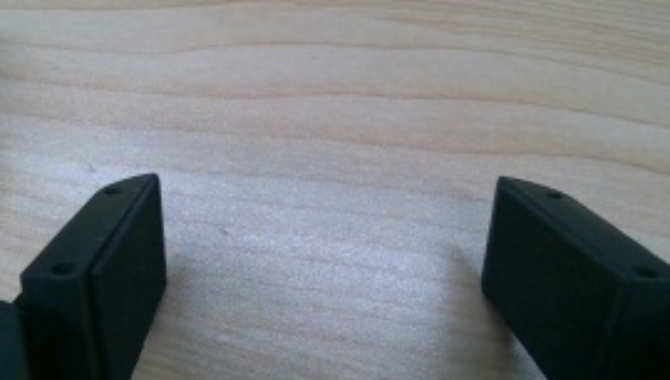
point (x=167, y=197) z distance from camera:
11.5 cm
camera depth of point (x=274, y=309):
10.6 cm
more distant: point (x=212, y=207) or point (x=65, y=294):
point (x=212, y=207)
point (x=276, y=326) camera range:
10.4 cm
point (x=1, y=336) depth (from camera):
5.6 cm
